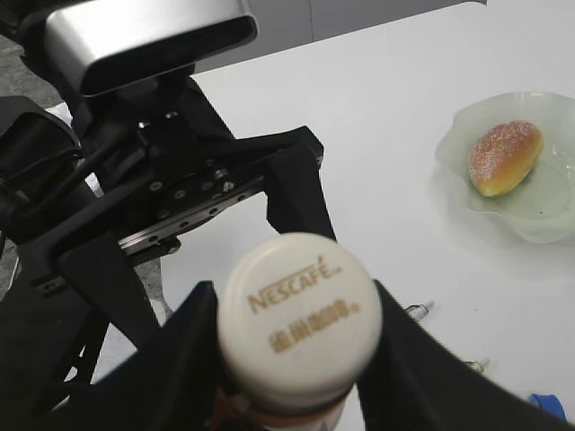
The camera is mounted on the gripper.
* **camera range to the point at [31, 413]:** 477 mm
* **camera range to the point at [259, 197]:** 597 mm
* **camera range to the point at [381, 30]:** 797 mm
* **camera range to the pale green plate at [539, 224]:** 516 mm
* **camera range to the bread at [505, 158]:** 530 mm
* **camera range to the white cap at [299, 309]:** 85 mm
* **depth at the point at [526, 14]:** 764 mm
